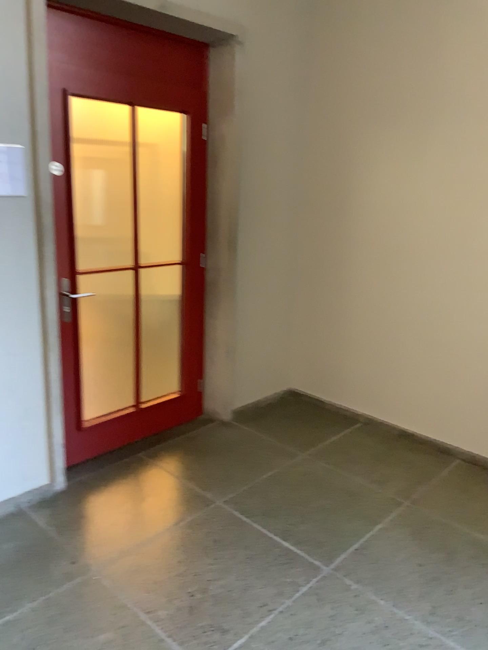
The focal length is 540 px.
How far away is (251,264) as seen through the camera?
12.0 ft

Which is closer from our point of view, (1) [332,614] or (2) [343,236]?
(1) [332,614]

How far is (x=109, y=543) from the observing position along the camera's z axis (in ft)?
7.91

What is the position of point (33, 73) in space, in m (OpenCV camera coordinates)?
(-0.90, -1.04, 2.30)

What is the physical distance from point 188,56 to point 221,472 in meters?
2.40

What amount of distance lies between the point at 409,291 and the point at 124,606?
2379mm

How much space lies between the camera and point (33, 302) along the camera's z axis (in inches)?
99.3

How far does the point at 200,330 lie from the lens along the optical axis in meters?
3.57

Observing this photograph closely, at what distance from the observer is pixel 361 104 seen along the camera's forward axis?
3.43 meters

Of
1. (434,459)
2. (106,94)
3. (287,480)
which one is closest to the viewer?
(106,94)

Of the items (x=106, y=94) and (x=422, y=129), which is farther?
(x=422, y=129)

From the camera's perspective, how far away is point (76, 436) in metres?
3.06

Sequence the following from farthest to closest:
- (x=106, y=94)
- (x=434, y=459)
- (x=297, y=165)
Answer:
(x=297, y=165), (x=434, y=459), (x=106, y=94)

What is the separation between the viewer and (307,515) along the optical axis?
8.82ft

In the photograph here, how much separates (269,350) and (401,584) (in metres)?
1.99

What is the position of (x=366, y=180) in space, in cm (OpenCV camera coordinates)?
(80, -89, 350)

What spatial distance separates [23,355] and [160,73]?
66.8 inches

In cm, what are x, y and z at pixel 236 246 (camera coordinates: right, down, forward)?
(-4, -46, 350)

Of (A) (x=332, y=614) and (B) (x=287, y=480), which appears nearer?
(A) (x=332, y=614)

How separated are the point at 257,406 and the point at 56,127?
2284mm

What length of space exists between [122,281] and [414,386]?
76.5 inches

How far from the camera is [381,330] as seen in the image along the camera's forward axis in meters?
3.58

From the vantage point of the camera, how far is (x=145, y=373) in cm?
336
